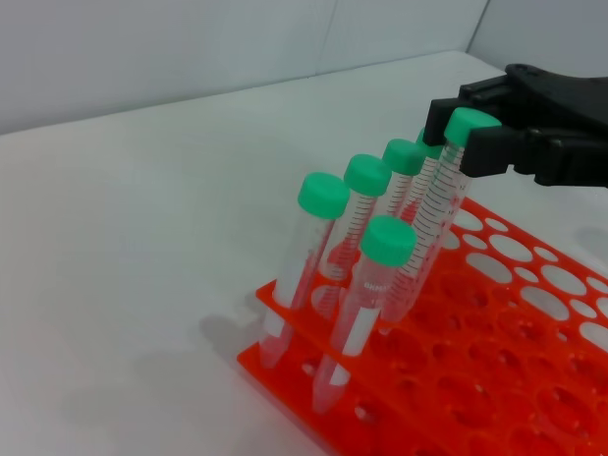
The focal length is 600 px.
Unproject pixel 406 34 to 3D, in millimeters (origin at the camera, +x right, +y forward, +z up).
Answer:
(134, 791, 253)

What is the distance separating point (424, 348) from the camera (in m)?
0.278

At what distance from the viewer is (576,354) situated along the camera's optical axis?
32.6 centimetres

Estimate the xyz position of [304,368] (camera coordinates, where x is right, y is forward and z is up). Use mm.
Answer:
(0, 295, -69)

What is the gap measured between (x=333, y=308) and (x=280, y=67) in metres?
0.402

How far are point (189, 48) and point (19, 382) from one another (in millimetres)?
343

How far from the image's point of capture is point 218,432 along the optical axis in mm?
267

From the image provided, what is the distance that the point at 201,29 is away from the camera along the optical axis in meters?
0.520

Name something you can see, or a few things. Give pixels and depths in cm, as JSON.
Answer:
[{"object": "green caps", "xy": [323, 196], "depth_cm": 23.1}]

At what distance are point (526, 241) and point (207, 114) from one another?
0.906 feet

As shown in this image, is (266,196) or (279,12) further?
(279,12)

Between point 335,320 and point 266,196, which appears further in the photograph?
point 266,196

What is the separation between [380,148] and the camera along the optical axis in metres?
0.564

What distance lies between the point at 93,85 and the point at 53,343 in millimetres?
252

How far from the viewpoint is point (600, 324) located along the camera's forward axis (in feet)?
1.248

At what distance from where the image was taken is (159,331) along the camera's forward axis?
30.4cm

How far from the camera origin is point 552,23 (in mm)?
878

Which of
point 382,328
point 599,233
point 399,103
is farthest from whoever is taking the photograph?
point 399,103
